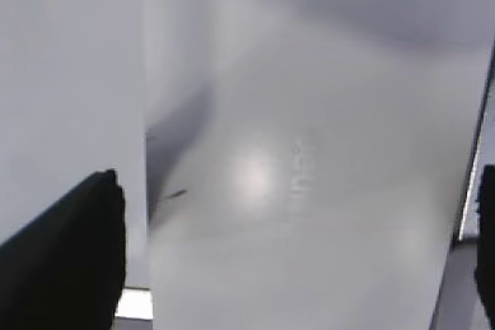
Measured at the fingertips, my distance to the eraser @ 321,88 is 2.6 cm.
